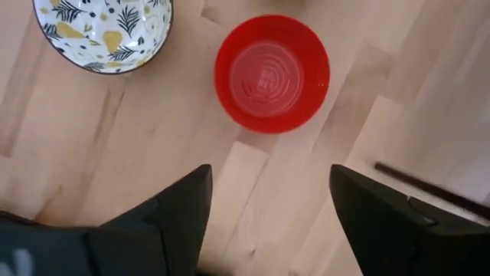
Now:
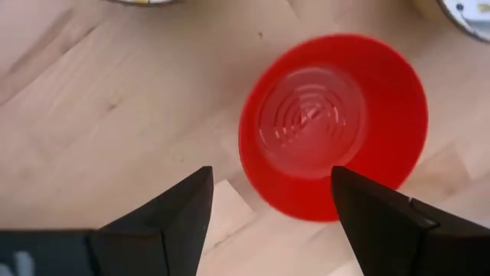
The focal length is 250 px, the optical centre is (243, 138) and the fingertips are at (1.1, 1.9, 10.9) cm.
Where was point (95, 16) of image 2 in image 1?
[121, 87]
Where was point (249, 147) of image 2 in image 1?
[239, 113]
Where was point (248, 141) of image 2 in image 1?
[236, 111]
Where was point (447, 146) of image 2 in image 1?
[364, 43]
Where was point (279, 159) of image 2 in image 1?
[260, 111]
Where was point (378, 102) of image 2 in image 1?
[292, 45]
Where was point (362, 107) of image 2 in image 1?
[287, 54]
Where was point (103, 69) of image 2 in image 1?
[138, 113]
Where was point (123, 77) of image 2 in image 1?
[150, 112]
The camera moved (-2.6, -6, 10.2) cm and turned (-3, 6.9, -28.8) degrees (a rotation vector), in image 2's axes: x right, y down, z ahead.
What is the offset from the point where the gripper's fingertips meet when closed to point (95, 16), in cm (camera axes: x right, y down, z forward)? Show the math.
Match in image 1: (121, 87)
Lens distortion: small
Corrected for the turn = (121, 87) rotated by (3, -6.9, 28.8) degrees = (127, 5)
Shift in x = 127 - 95 = 32 px
Pixels from centre = 127 - 243 = -116 px
Depth = (focal length * move right - pixels from centre * move ahead) / shift = (250 * (-2.6) - (-116) * 10.2) / 32 = (-650 - (-1183.2)) / 32 = 533.2 / 32 = 16.7 cm
Right of the camera ~ -10.1 cm
Down from the camera ~ -8.2 cm
Offset = (right, down, depth) - fingertips = (-10.1, -8.2, 16.7) - (1.1, 1.9, 10.9) = (-11.2, -10.1, 5.8) cm
Between the fingers? no
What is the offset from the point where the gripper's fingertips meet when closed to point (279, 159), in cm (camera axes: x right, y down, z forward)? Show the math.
Match in image 1: (260, 111)
Lens distortion: small
Corrected for the turn = (260, 111) rotated by (3, -6.9, 28.8) degrees = (245, 103)
Shift in y = 103 - 159 = -56 px
Pixels from centre = 103 - 138 = -35 px
Depth = (focal length * move down - pixels from centre * move ahead) / shift = (250 * (-6) - (-35) * 10.2) / (-56) = (-1500 - (-357)) / (-56) = -1143 / (-56) = 20.4 cm
Right of the camera = (x - centre x) * depth / focal length = (279 - 243) * 20.4 / 250 = 2.9 cm
Down from the camera = (y - centre y) * depth / focal length = (159 - 138) * 20.4 / 250 = 1.7 cm
Offset = (right, down, depth) - fingertips = (2.9, 1.7, 20.4) - (1.1, 1.9, 10.9) = (1.8, -0.2, 9.5) cm
Between the fingers? no
